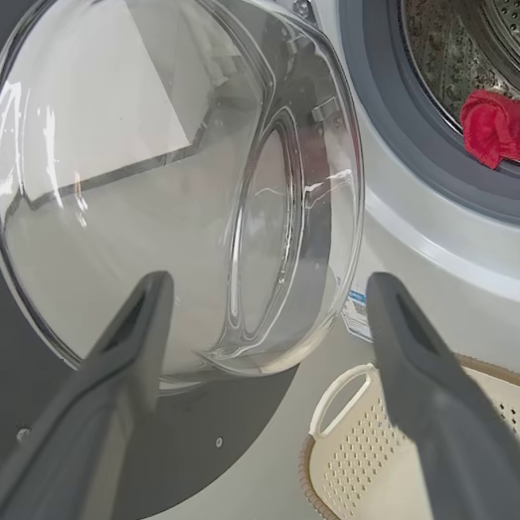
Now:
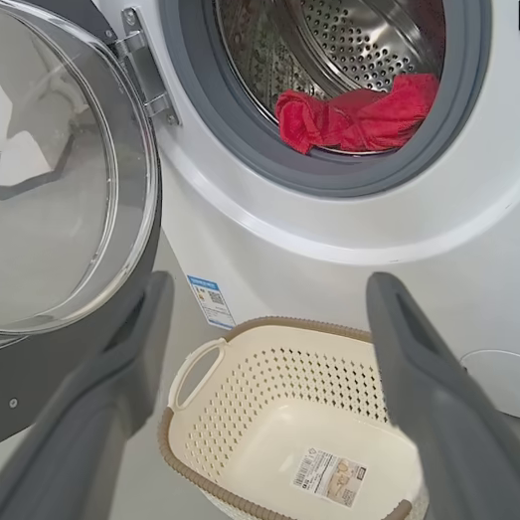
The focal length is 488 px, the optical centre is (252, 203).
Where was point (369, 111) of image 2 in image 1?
out of view
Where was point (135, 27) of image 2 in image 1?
[305, 18]
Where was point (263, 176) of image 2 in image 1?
[438, 190]
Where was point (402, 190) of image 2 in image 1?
out of view
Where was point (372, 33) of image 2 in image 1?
out of view
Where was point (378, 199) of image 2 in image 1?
out of view
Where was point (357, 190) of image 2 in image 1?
out of view
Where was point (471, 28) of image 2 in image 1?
out of view
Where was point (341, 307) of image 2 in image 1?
[517, 347]
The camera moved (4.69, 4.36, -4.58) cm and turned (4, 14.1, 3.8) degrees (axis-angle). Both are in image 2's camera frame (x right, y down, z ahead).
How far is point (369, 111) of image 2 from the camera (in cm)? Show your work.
Match in image 1: out of view, so can't triangulate
Estimated depth ≈ 50.6 cm
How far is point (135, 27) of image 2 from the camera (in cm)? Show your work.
Match in image 1: (305, 18)
Lens distortion: small
Corrected for the turn = (305, 18) rotated by (-4, -14.1, -3.8) degrees = (173, 56)
Shift in x = 173 − 135 = 38 px
Pixels from centre = 173 − 252 = -79 px
Depth = (focal length × move right − pixels from centre × move ahead) ÷ shift = (488 × 4.69 − (-79) × (-4.58)) ÷ 38 = (2288.72 − 361.82) ÷ 38 = 1926.9 ÷ 38 = 50.7 cm
